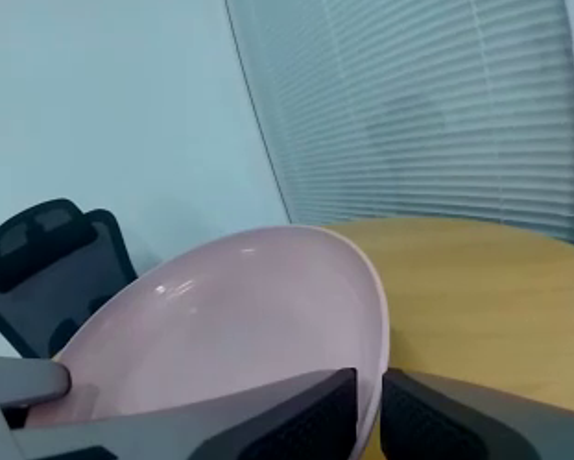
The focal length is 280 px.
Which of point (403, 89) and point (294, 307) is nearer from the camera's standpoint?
point (294, 307)

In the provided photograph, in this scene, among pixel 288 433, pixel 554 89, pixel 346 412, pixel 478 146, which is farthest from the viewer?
pixel 478 146

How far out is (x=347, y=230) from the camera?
0.565 meters

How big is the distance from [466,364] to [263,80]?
104.0 cm

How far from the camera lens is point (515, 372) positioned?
15.3 centimetres

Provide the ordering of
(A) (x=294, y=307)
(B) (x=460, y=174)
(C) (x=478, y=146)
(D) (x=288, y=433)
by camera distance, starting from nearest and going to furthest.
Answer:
(D) (x=288, y=433) → (A) (x=294, y=307) → (C) (x=478, y=146) → (B) (x=460, y=174)

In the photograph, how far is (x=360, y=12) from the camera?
1.604 feet

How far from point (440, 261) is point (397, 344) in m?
0.153

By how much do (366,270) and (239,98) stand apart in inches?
44.46

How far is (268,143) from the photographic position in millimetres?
1114

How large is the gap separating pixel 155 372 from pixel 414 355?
21.2 centimetres

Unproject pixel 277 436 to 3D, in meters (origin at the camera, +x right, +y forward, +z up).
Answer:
(-0.005, 0.065, -0.053)

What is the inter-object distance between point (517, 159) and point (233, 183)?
3.380 feet

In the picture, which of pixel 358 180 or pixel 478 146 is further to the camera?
pixel 358 180

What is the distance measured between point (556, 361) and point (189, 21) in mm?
1443

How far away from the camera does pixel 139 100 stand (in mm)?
1095

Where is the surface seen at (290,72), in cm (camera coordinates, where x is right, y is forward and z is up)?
(-1.0, 79.5, 47.2)

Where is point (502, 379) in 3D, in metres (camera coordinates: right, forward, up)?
(0.156, 0.154, -0.119)

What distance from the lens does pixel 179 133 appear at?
3.699 feet

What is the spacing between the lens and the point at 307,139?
86.0 cm

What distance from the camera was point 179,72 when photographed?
1.069m

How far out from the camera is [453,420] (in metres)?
0.057

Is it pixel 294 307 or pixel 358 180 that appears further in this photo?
pixel 358 180
